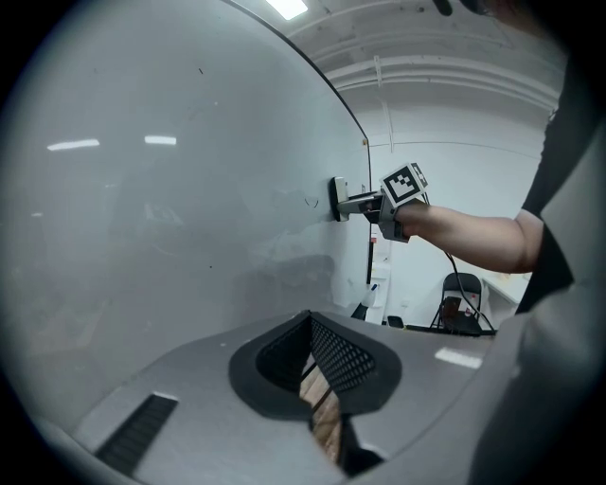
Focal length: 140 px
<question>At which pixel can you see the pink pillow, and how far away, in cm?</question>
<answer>I can't spot any pink pillow.</answer>
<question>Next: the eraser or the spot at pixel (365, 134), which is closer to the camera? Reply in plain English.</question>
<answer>Checking the eraser against the spot at pixel (365, 134), the one with less depth is the eraser.</answer>
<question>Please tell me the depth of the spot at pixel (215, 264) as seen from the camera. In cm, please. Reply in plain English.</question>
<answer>As far as I can tell, the spot at pixel (215, 264) is 15.3 cm from the camera.</answer>
